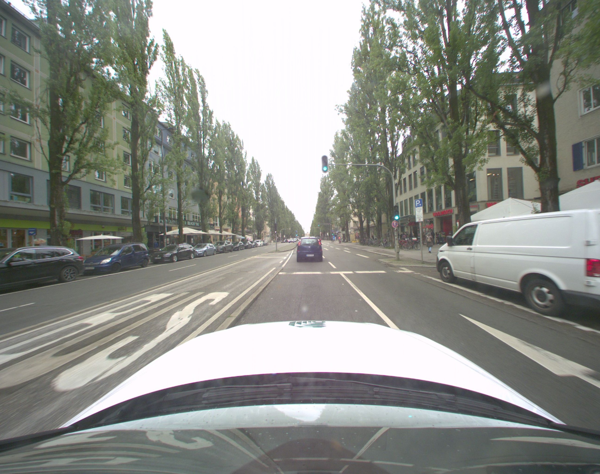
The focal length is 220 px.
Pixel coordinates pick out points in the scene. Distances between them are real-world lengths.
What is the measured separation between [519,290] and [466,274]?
1.56 metres

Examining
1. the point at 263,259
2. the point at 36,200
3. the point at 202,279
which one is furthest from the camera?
the point at 36,200

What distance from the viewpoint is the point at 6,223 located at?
16323 mm

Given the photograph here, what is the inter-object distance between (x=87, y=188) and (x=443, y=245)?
30704mm

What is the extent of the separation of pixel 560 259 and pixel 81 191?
32126 millimetres

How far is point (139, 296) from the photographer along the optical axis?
5.87 m

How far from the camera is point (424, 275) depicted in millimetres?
8666

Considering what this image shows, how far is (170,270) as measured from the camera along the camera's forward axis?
494 inches

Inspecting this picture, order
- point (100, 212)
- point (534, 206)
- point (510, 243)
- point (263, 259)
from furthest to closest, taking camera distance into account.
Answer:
point (100, 212) > point (263, 259) > point (534, 206) > point (510, 243)

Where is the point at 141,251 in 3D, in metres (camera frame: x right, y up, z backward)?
(-11.09, -1.04, -15.34)

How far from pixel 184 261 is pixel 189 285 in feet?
43.9

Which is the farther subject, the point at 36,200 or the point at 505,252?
the point at 36,200

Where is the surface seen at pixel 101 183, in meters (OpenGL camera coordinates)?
(-21.83, 5.50, -24.15)

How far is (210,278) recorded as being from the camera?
28.6ft

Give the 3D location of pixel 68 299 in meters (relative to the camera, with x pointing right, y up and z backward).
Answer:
(-7.00, -1.86, -6.68)

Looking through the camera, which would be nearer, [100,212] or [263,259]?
[263,259]

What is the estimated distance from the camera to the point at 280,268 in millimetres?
11461

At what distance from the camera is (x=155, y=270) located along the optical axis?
13.1 meters

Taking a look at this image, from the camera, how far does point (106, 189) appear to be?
24.6m

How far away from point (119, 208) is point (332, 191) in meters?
49.7

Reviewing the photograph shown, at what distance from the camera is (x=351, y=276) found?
846 cm

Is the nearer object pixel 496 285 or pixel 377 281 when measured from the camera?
pixel 496 285

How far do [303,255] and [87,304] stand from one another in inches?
381
